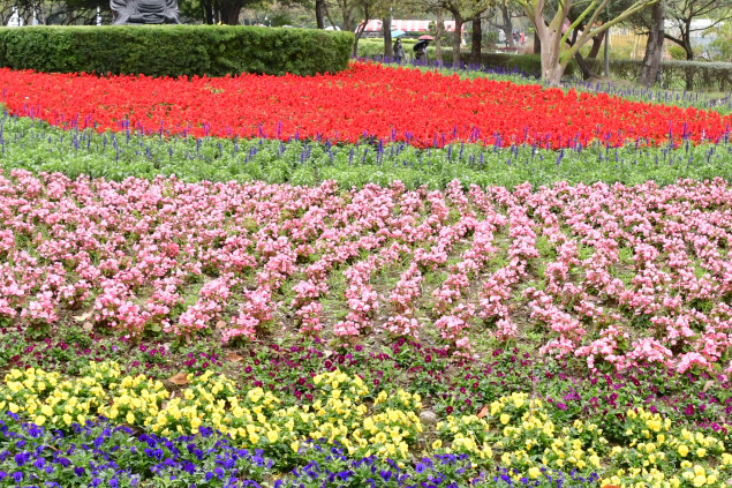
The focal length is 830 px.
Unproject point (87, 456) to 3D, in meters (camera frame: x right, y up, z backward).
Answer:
(-1.00, -0.75, -3.13)

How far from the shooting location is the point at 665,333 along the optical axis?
4614 millimetres

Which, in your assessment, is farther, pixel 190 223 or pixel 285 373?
pixel 190 223

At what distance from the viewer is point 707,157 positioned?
323 inches

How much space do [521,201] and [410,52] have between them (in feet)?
101

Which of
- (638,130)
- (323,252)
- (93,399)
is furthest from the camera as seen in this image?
(638,130)

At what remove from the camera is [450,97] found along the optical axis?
37.9 feet

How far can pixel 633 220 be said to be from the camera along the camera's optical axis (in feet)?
20.9

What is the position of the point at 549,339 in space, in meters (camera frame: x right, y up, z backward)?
(1.01, -0.52, -4.55)

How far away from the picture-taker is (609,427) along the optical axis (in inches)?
142

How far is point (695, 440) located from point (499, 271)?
1964 mm

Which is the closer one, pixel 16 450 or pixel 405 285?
pixel 16 450

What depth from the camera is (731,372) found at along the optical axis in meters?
4.12

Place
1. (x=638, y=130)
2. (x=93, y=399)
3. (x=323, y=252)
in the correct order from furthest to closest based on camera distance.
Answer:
(x=638, y=130) → (x=323, y=252) → (x=93, y=399)

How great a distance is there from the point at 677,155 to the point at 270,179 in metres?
4.13

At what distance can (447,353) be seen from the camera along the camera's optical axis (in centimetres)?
437

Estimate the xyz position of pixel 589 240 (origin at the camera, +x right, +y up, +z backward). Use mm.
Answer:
(1653, 29, -6035)

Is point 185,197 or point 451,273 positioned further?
point 185,197

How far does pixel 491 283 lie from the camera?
4.99m

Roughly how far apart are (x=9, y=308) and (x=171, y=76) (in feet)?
33.9

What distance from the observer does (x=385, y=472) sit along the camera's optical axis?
3.05m

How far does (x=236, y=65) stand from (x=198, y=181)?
8.06 meters

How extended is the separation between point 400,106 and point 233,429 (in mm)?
7280
